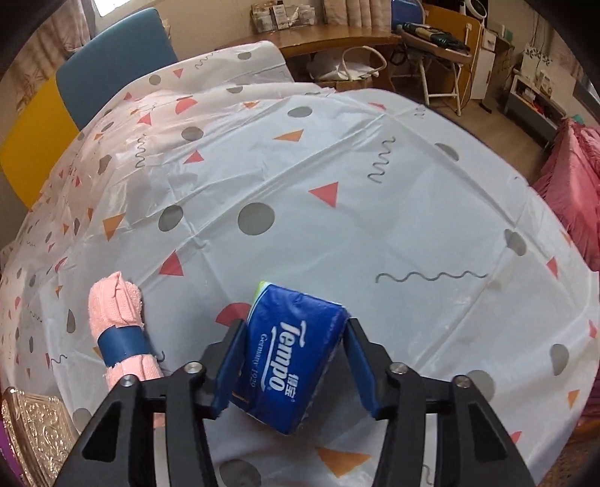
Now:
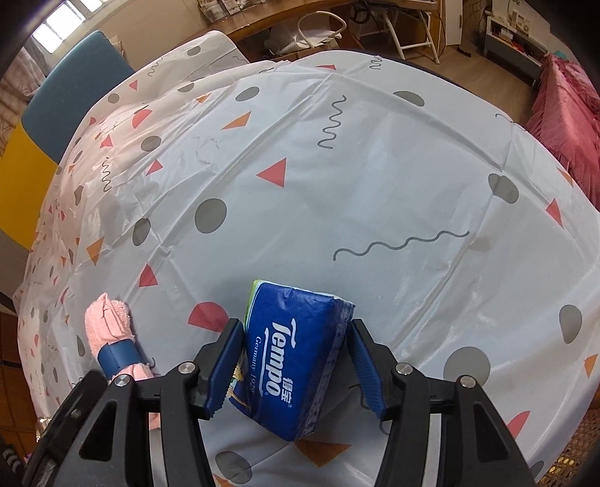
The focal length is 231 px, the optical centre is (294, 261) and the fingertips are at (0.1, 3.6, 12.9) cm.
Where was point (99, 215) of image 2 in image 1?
[125, 190]
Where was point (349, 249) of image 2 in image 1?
[390, 275]
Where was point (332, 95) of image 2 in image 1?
[383, 134]
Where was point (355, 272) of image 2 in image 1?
[394, 296]
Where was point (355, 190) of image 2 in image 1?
[399, 224]
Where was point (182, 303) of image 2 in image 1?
[212, 300]
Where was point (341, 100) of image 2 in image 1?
[391, 140]
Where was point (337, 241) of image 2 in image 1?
[380, 265]
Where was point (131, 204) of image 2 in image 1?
[163, 188]
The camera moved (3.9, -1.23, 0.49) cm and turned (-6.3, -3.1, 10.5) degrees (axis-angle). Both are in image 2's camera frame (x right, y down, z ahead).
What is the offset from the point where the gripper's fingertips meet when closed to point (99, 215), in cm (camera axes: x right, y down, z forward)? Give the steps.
In image 1: (125, 190)
Lens distortion: too large to triangulate
Estimated depth ≈ 19.9 cm
Right of the camera ≈ -23.5 cm
Down from the camera ≈ -5.5 cm
Offset = (right, down, depth) - fingertips = (-23.5, -5.5, 19.9) - (0.1, 3.6, 12.9) = (-23.6, -9.1, 7.0) cm
Between the fingers? no
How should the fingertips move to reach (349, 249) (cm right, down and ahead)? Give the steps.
In image 1: (390, 275)
Lens distortion: too large to triangulate
Estimated depth ≈ 13.8 cm
Right of the camera = (x - centre x) · depth / focal length = (349 - 294) · 13.8 / 231 = 3.3 cm
Down from the camera = (y - centre y) · depth / focal length = (249 - 261) · 13.8 / 231 = -0.7 cm
Offset = (right, down, depth) - fingertips = (3.3, -0.7, 13.8) - (0.1, 3.6, 12.9) = (3.2, -4.3, 0.9) cm
Between the fingers? no
